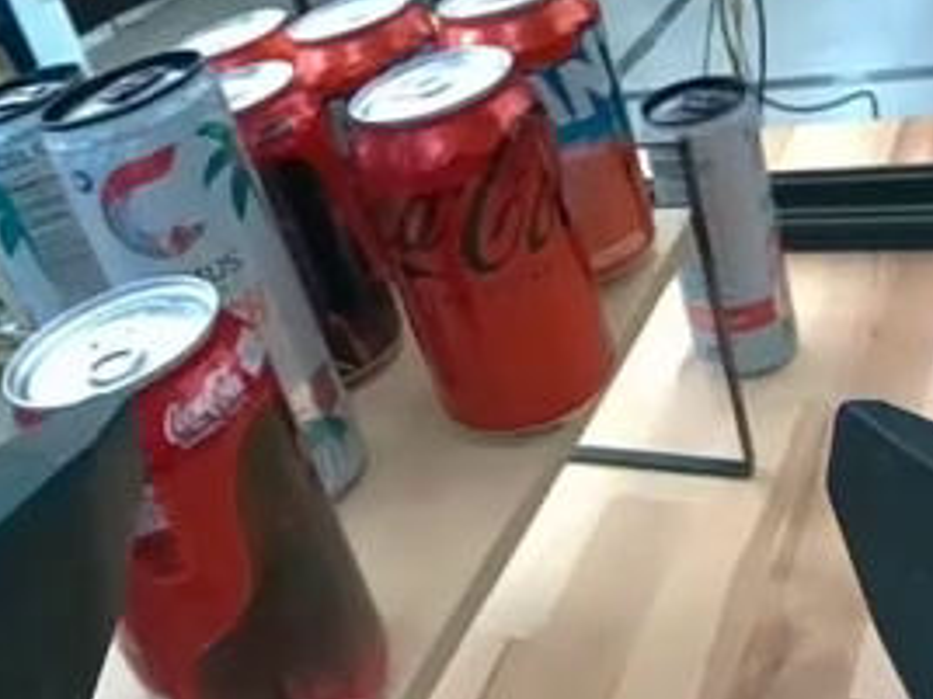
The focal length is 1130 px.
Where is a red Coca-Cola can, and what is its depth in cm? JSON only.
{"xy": [457, 158], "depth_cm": 34.9}
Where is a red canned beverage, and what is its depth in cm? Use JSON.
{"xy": [255, 655], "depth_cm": 27.1}
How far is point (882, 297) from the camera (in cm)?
63.6
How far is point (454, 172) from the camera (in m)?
0.350
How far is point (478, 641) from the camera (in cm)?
51.3
